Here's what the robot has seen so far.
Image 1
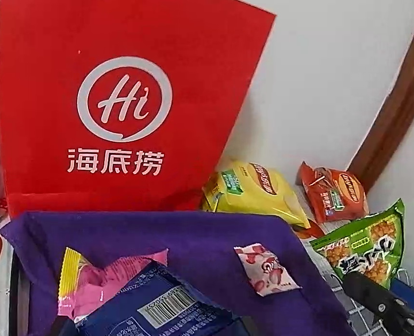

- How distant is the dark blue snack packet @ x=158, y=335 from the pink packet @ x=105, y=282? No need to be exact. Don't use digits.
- Eleven centimetres.
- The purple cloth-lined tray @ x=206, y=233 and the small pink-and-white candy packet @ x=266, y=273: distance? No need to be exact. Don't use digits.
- Eight centimetres.
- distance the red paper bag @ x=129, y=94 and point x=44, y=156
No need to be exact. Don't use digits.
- Ten centimetres.
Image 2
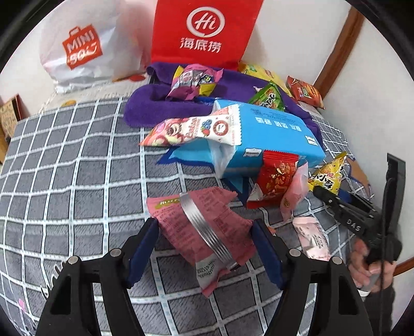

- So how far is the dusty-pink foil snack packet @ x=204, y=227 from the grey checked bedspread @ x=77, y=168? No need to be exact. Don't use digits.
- Sixteen centimetres.
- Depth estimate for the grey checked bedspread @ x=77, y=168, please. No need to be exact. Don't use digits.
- Fifteen centimetres.
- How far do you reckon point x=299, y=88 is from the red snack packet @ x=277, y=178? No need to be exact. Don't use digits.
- Fifty-two centimetres.
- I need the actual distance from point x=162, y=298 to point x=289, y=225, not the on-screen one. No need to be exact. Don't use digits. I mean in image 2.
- Sixteen centimetres.
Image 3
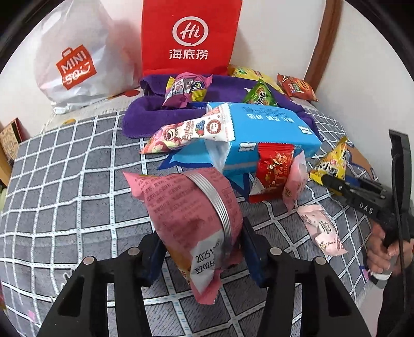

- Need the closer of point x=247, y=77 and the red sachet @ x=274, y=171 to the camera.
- The red sachet @ x=274, y=171.
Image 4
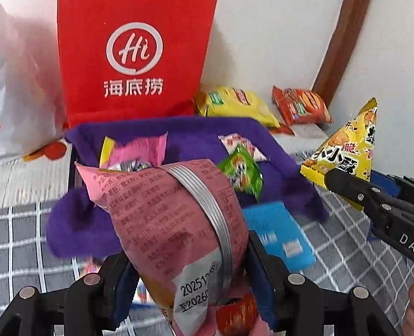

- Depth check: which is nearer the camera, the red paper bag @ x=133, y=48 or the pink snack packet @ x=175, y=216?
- The pink snack packet.
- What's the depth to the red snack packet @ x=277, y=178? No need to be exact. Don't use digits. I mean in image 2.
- Fifteen centimetres.
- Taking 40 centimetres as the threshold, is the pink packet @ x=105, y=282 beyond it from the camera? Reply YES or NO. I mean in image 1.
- NO.
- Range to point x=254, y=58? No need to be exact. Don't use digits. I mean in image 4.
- Fifty-one centimetres.
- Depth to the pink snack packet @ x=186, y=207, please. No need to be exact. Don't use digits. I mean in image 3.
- Eight centimetres.
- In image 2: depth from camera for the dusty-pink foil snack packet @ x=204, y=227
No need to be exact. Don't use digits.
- Eleven centimetres.
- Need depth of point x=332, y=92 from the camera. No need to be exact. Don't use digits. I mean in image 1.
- Fifty centimetres.
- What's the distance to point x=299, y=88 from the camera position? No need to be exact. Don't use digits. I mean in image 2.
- Forty-three centimetres.
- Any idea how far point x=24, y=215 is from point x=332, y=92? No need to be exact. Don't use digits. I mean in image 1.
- Fifty-two centimetres.
